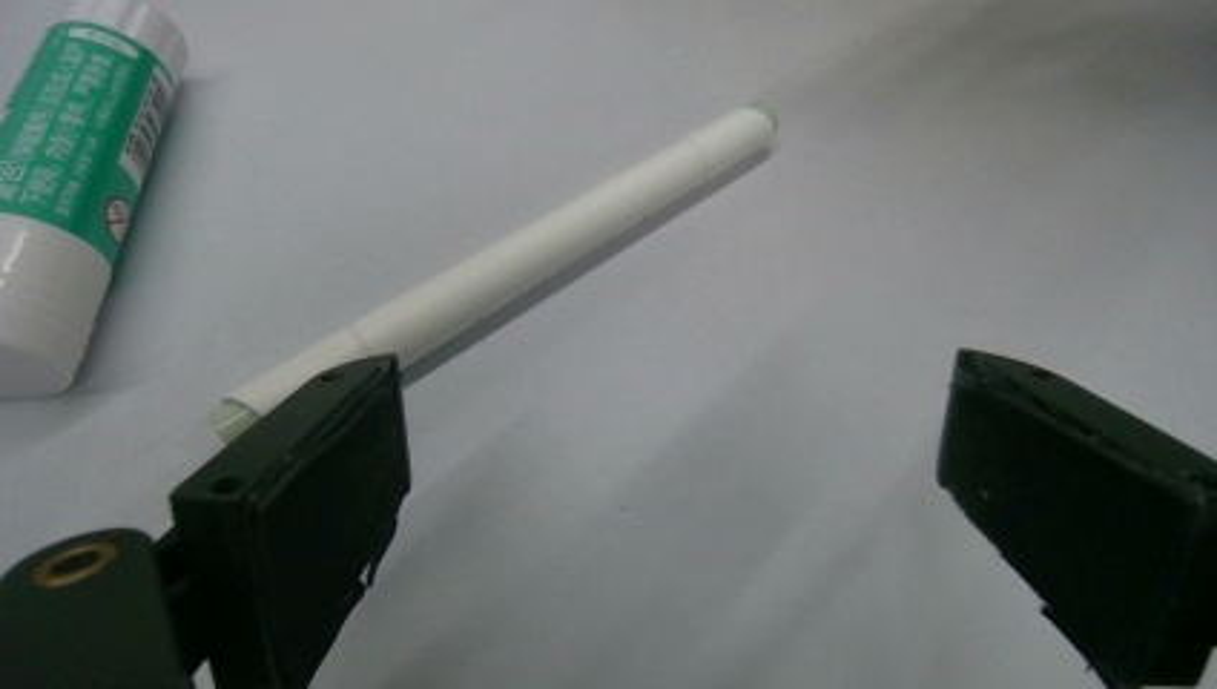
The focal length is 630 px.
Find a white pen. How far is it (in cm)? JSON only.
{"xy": [503, 265], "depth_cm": 13.4}
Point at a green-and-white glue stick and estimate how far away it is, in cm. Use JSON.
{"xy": [78, 173], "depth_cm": 12.3}
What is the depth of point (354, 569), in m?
0.08
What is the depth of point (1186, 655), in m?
0.06
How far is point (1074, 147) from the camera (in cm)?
17.9
